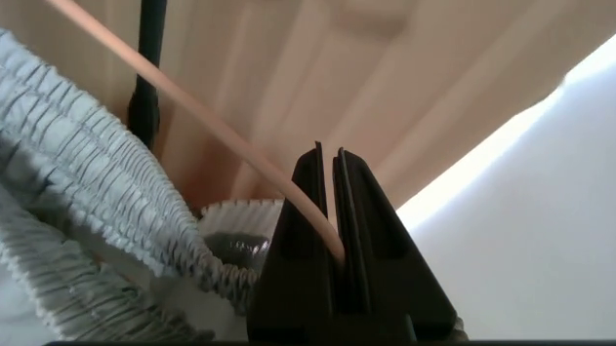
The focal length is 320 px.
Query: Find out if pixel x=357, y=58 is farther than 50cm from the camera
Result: Yes
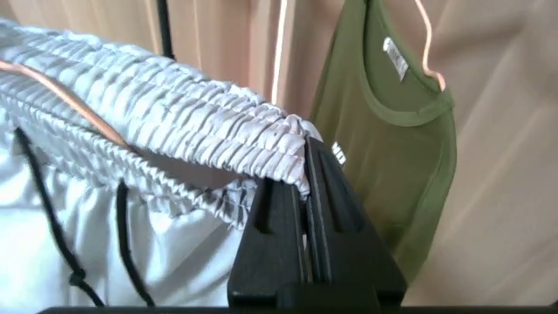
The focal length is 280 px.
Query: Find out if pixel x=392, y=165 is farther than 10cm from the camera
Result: Yes
